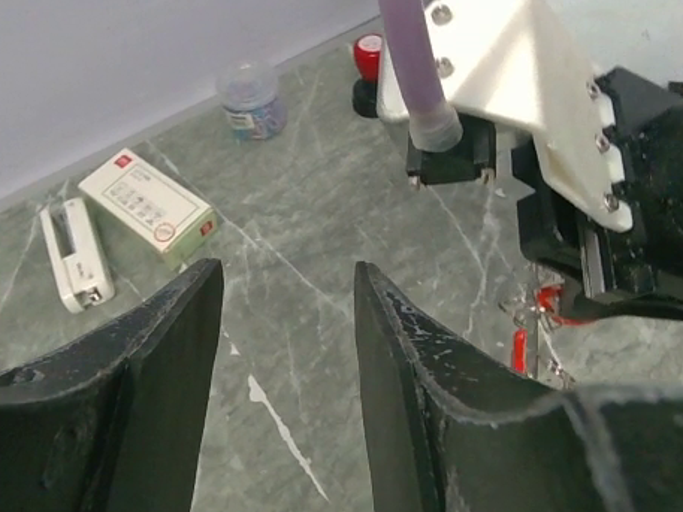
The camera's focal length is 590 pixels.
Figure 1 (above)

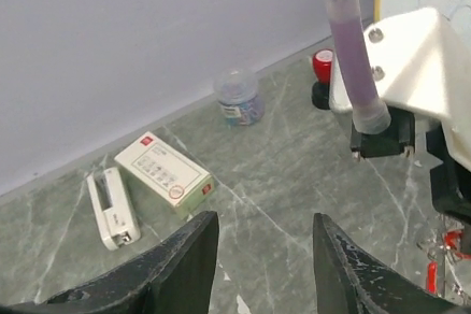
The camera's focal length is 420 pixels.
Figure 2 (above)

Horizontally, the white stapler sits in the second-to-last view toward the left.
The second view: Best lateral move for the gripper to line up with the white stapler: left.
